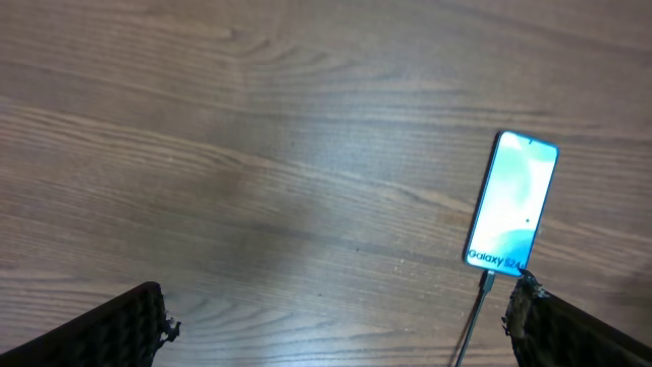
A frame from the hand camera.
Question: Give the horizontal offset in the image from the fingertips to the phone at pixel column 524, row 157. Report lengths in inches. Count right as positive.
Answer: 8.8

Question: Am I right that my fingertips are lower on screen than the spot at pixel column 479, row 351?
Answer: No

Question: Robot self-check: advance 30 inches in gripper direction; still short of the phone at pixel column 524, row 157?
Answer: No

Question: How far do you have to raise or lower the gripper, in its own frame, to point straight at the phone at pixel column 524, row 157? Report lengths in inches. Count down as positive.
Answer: 2.5

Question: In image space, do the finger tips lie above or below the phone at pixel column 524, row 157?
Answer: Below

